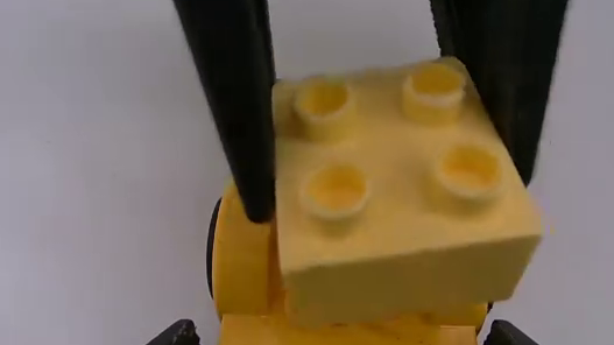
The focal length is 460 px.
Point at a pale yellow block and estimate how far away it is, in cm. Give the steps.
Location: (413, 253)
Endpoints: (277, 210), (519, 176)
Apparent span = sqrt((519 - 277)**2 + (210 - 176)**2) = 244 px
Real span ~ 3.3 cm
Depth = focal length * real span / apparent span = 460 * 3.3 / 244 = 6.2 cm
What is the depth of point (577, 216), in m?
0.131
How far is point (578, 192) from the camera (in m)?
0.136
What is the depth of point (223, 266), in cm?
9.0
